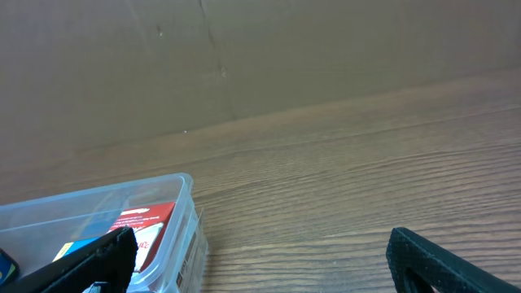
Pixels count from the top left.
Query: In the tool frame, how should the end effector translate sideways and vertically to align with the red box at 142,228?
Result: 11.8 cm left and 11.6 cm down
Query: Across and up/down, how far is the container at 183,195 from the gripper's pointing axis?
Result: 7.8 cm left and 8.9 cm down
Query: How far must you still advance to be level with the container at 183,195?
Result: 15.3 cm
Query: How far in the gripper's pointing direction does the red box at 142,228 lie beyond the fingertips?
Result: 13.5 cm
